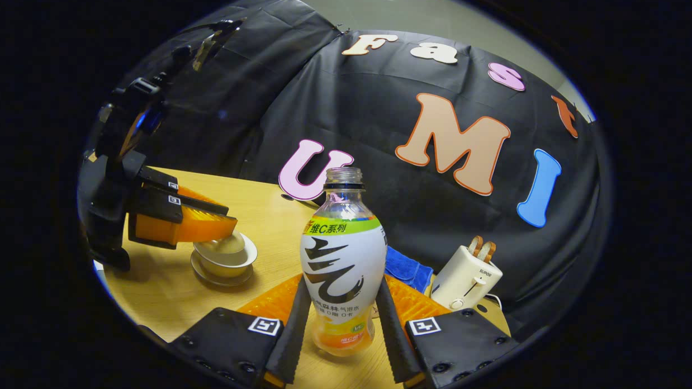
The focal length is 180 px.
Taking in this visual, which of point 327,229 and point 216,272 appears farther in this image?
point 216,272

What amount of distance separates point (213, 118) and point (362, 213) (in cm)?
105.3

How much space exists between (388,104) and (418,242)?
0.640 meters

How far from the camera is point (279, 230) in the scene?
1.506ft

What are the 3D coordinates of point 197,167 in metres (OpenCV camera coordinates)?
(-0.830, -0.180, 0.723)

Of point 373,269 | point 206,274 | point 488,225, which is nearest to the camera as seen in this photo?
point 373,269

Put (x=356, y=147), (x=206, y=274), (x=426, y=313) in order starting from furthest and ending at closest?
1. (x=356, y=147)
2. (x=206, y=274)
3. (x=426, y=313)

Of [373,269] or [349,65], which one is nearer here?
[373,269]

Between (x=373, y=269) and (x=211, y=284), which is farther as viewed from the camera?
(x=211, y=284)

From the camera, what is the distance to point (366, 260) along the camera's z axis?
94 mm

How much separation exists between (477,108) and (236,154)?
1.201 metres

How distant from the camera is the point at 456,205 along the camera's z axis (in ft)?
1.694

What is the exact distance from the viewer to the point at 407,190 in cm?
61.4

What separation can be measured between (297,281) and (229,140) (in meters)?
0.996

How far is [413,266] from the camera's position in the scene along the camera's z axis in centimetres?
46.1

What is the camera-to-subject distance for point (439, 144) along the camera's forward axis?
0.549 m

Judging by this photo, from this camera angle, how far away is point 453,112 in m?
0.513

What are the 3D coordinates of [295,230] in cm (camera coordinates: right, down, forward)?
(-14.8, 11.9, 49.5)

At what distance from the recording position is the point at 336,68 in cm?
81.6

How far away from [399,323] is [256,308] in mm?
79

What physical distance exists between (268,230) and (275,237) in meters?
0.039

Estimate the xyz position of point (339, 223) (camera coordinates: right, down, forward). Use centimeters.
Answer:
(-0.4, 1.8, 9.9)

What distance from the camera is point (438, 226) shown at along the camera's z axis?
551mm
